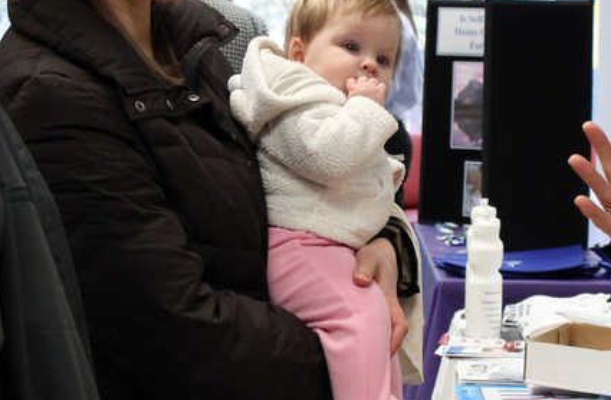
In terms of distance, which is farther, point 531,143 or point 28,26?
point 531,143

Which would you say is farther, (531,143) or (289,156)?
(531,143)

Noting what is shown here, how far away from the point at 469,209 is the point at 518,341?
5.20 ft

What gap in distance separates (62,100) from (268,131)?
36 centimetres

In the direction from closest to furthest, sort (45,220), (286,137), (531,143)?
(45,220) < (286,137) < (531,143)

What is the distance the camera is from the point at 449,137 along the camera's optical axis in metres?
4.36

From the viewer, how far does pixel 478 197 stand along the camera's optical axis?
4341 millimetres

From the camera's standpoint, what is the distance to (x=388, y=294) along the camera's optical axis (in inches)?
70.1

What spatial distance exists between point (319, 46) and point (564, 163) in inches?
67.7

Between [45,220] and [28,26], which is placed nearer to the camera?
[45,220]

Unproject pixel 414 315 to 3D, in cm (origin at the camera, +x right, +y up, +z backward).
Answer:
(16, -17, -191)

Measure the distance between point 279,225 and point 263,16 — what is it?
6350 millimetres

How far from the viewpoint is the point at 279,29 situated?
26.5 ft

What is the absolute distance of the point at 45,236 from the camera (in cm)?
108

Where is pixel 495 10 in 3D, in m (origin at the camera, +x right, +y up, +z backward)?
(0.52, 0.52, -3.63)

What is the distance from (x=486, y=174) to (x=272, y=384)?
2219 millimetres

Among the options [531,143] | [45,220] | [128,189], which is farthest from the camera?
[531,143]

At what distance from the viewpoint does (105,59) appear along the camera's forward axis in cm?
149

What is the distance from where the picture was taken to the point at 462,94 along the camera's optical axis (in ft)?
14.3

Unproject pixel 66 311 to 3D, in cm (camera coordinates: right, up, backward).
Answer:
(-19, -9, -107)

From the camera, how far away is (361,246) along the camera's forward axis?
1758 mm

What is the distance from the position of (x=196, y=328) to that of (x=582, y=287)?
2.16 metres

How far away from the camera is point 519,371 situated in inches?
99.3
